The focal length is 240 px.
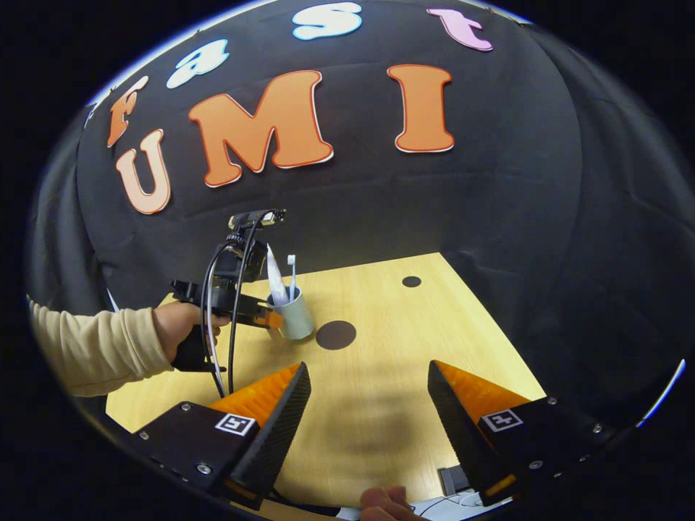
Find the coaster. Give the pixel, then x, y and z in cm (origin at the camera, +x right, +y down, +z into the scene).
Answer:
(336, 335), at (-2.7, 19.3, 50.5)

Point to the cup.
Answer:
(295, 312)

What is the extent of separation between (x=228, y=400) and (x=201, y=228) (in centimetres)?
72.3

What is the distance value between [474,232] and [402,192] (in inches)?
11.95

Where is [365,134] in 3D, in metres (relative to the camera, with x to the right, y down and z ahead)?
(0.040, -0.374, 0.521)

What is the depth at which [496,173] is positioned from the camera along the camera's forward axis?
22.05 inches

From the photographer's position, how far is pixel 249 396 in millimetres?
102

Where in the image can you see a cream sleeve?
[93,347]

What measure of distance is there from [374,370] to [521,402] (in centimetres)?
36.6

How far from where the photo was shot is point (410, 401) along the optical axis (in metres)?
0.316

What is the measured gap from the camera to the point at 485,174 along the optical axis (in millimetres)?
571

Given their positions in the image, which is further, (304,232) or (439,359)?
(304,232)

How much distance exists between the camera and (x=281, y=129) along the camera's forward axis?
0.498 meters

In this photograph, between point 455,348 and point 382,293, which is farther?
point 382,293

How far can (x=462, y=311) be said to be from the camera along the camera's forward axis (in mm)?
494

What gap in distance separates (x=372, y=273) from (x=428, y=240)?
22.4cm

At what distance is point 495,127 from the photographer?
470mm

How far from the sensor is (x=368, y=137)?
0.526 meters

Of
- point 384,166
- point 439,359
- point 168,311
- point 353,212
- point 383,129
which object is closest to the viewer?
point 168,311

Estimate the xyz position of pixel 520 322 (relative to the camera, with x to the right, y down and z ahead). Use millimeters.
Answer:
(728, 295, 751)
